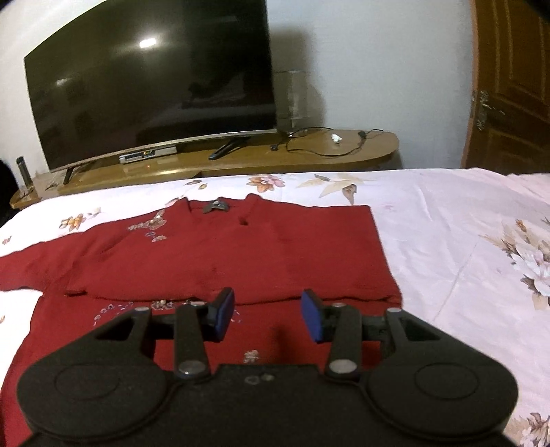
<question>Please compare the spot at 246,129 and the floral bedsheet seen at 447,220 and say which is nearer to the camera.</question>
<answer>the floral bedsheet seen at 447,220</answer>
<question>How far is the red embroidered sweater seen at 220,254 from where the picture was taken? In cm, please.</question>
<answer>30.5cm</answer>
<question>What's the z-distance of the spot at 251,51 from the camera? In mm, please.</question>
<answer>693mm</answer>
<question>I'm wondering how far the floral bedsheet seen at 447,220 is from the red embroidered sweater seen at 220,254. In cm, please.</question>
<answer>34.6cm</answer>
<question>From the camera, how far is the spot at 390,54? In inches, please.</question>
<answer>32.9in</answer>
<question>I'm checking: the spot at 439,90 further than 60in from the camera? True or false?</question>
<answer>false</answer>
